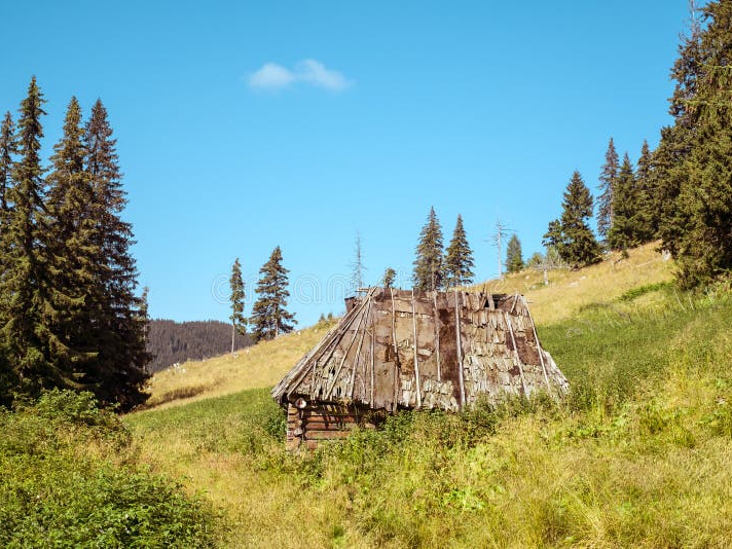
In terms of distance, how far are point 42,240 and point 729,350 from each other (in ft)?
87.1

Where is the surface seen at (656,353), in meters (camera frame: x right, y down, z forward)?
(8.01, 2.17, 15.23)

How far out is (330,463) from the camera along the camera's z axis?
11.0m

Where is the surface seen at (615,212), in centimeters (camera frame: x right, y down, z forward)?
(2721, -678, 6026)

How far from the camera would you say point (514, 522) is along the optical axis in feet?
22.9

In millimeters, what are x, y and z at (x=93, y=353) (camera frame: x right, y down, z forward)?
(-12980, 3745, 26323)

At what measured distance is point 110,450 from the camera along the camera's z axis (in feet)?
39.1

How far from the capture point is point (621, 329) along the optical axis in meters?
24.8

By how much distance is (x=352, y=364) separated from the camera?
1371cm

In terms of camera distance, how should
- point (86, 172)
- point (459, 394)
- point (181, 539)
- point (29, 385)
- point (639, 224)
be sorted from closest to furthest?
point (181, 539)
point (459, 394)
point (29, 385)
point (86, 172)
point (639, 224)

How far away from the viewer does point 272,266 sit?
63.7 meters

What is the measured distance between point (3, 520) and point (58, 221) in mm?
23009

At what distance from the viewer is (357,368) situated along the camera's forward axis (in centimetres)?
1366

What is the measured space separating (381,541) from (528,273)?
2293 inches

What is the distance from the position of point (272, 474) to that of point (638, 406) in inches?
276

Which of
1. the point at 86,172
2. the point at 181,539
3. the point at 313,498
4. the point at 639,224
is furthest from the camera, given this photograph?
the point at 639,224

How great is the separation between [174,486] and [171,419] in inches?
577

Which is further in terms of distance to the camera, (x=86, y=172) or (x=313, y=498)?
(x=86, y=172)

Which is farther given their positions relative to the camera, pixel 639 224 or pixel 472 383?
pixel 639 224

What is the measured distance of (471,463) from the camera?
376 inches

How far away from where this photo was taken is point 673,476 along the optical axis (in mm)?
7035

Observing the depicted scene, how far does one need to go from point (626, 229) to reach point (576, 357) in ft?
137

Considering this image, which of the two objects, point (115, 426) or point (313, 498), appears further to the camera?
point (115, 426)
